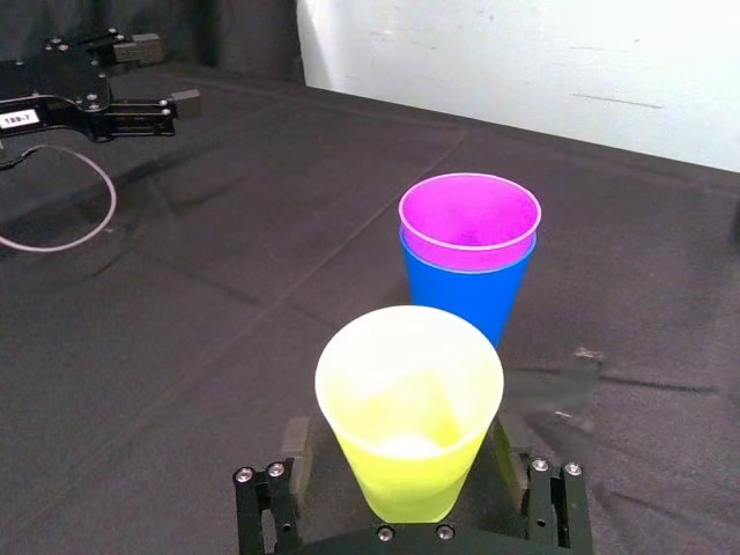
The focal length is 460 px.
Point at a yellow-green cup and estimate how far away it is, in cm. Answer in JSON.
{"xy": [409, 378], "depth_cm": 18.9}
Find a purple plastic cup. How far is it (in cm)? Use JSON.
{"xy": [471, 222], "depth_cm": 24.6}
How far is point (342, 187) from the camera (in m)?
0.42
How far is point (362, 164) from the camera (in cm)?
45.1
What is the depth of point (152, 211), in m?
0.41
